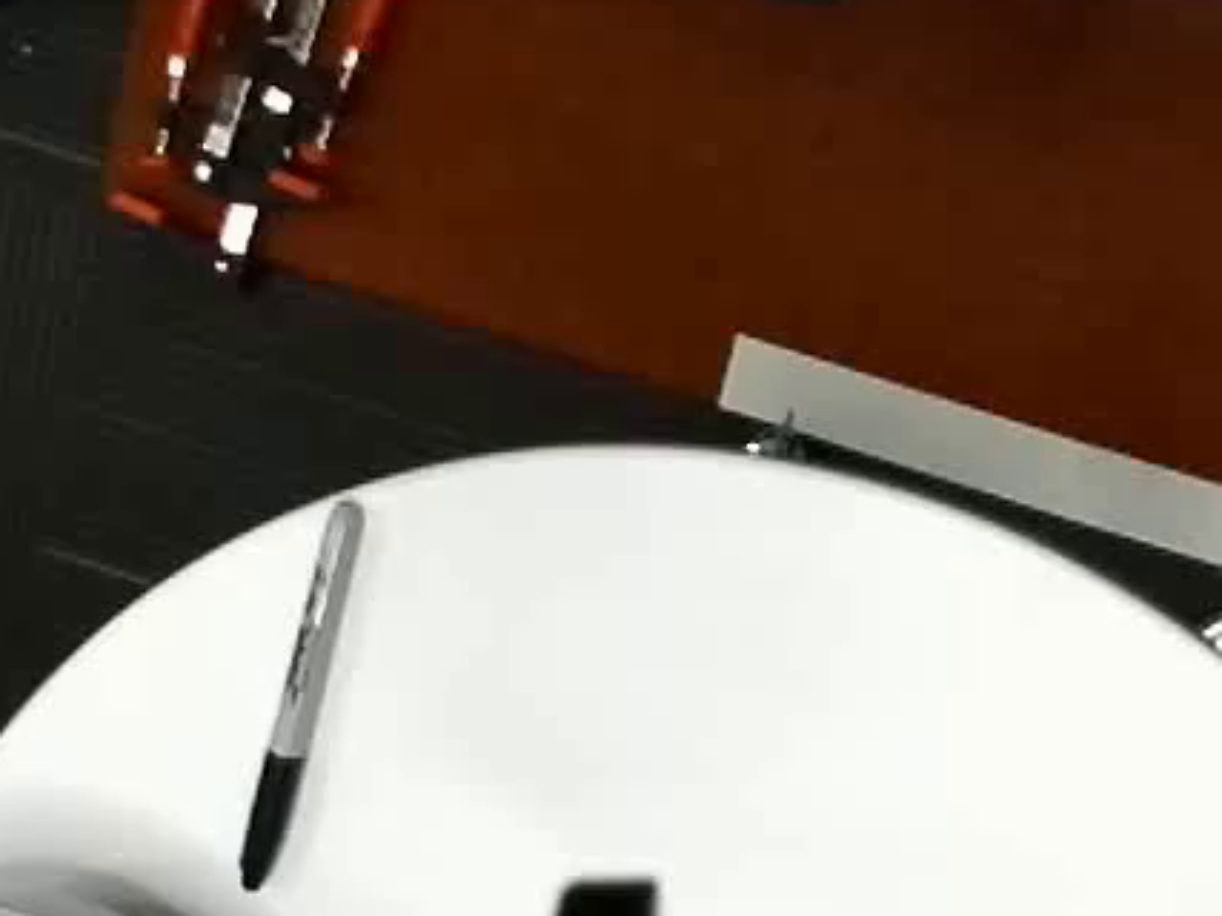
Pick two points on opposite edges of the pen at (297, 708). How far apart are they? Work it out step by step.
True span ~ 13.7 cm
Opposite edges: (250, 887), (352, 503)
Apparent span = sqrt((352 - 250)**2 + (887 - 503)**2) = 397 px
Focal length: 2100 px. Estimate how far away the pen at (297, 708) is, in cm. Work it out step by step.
Distance = focal length * true span / apparent span = 2100 * 13.7 / 397 = 72.5 cm
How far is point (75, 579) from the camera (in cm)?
148.0
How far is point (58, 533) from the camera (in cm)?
147.3
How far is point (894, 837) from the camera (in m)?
0.676
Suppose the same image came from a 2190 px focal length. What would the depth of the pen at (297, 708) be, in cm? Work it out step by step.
Distance = focal length * true span / apparent span = 2190 * 13.7 / 397 = 75.6 cm
